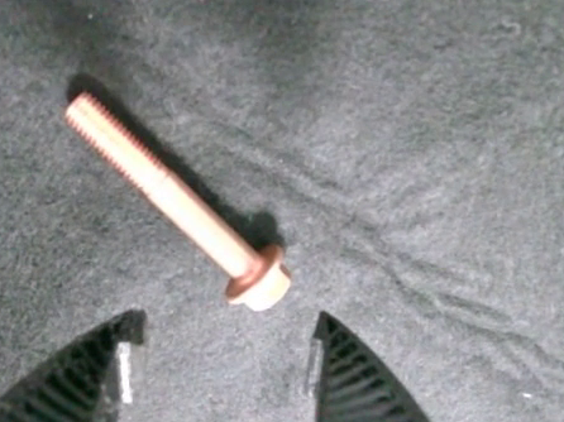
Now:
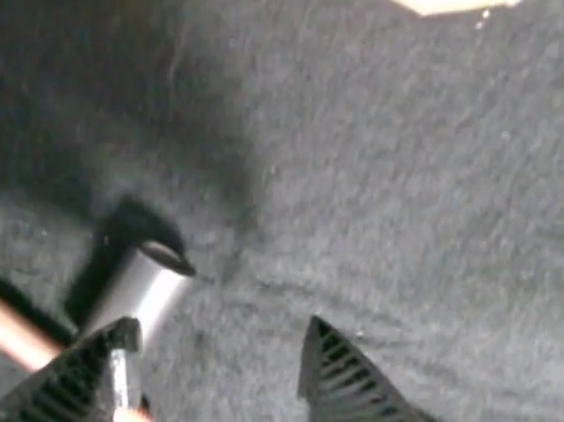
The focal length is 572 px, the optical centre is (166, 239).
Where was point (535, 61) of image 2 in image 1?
out of view
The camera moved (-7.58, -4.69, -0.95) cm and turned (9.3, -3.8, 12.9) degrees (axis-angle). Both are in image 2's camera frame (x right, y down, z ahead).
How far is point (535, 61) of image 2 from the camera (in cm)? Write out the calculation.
Match in image 1: out of view, so can't triangulate
Estimated depth: about 13.7 cm
